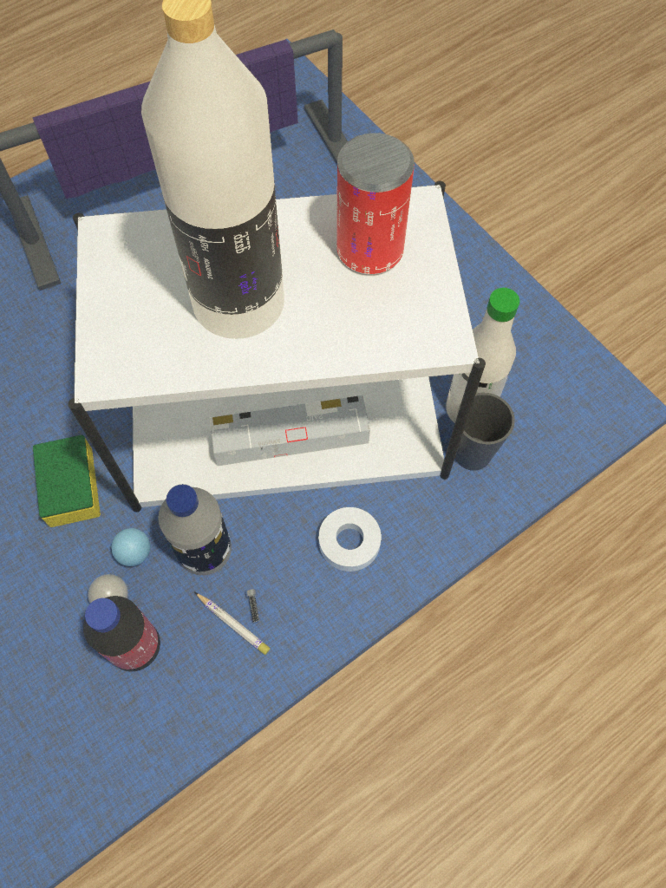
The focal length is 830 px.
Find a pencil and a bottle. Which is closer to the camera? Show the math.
Pencil: pixel (234, 624), depth: about 91.1 cm
Bottle: pixel (216, 174), depth: about 58.0 cm
Comparison: 58.0 < 91.1
Answer: bottle
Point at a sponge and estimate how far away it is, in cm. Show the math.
Location: (66, 481)
Endpoints: (60, 440), (71, 522)
Size in the image = sqrt((71 - 60)^2 + (522 - 440)^2) = 83 px
Actual size: about 9.8 cm
Distance from the camera = focal length * actual size / size in the image = 830 * 9.8 / 83 = 98.0 cm
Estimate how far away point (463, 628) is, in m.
1.73
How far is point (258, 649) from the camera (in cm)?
90.2
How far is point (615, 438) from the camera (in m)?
1.02
